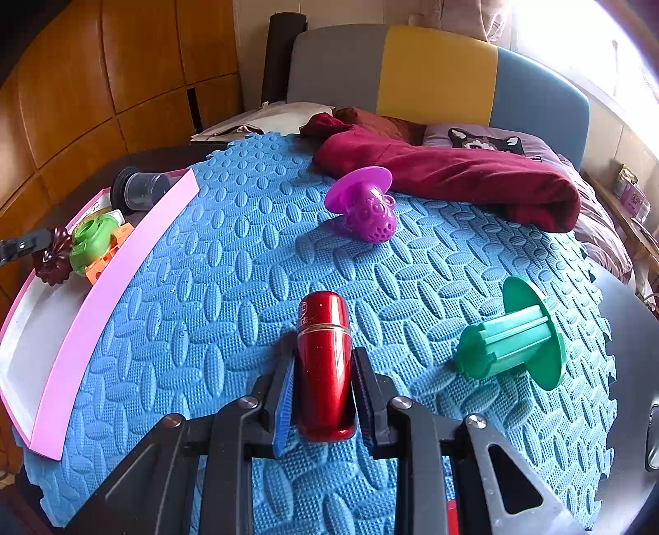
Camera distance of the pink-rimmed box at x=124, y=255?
Approximately 5.9in.

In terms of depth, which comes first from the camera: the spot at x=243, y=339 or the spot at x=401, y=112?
That would be the spot at x=243, y=339.

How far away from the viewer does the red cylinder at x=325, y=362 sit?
It's about 4.1in away.

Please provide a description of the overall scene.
A black two-fingered gripper holds a shiny red cylindrical object above a textured blue mat. A purple item and a green spool-like item rest on the mat, and a pink-rimmed box containing several small objects stands on the left. Behind them are a dark red cloth, pillows and a padded headboard in grey, yellow and blue, with wooden panelling to the left.

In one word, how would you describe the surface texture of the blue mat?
Embossed

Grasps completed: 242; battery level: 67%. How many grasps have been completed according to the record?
242 grasps

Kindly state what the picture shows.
The picture shows a black gripper holding a red cylindrical object over a blue mat on a bed, with colourful small items nearby.

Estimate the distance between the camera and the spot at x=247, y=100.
Approximately 44.3in.

